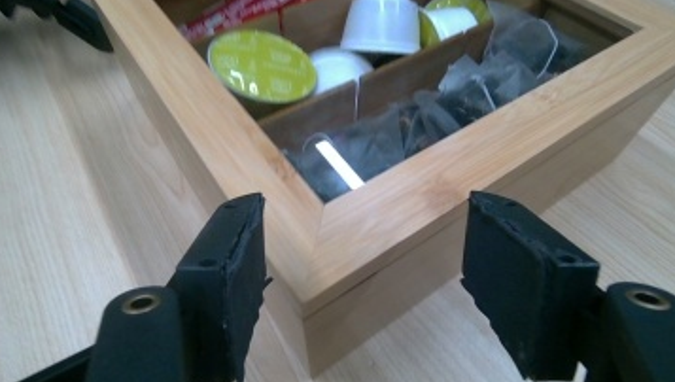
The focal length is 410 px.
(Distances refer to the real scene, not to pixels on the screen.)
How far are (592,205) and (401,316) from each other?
0.135 metres

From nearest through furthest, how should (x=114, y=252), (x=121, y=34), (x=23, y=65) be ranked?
(x=121, y=34) → (x=114, y=252) → (x=23, y=65)

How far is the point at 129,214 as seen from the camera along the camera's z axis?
227 mm

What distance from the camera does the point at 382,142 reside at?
0.187m

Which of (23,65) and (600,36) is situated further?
(23,65)

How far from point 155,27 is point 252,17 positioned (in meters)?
0.064

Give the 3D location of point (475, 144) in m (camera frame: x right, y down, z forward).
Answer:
(0.051, -0.017, 0.153)

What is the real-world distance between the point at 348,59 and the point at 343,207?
11.5 centimetres

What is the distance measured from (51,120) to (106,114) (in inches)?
1.41

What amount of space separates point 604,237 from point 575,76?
0.324 ft

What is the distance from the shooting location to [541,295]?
7.1cm

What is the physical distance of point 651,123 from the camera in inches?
11.09

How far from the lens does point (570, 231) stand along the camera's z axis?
227mm

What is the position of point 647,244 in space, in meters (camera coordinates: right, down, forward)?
(0.168, 0.029, 0.224)

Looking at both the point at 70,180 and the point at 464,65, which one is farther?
the point at 70,180

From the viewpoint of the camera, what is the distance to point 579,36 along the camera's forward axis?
0.228m

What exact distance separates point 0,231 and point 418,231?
0.229m

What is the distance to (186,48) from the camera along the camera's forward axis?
184mm

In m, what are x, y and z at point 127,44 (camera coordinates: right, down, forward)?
(-0.096, -0.067, 0.184)

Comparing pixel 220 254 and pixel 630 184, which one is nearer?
pixel 220 254

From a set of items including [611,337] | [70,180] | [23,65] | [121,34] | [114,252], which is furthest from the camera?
[23,65]

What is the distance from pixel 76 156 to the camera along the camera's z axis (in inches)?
9.92

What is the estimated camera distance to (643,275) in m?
0.213
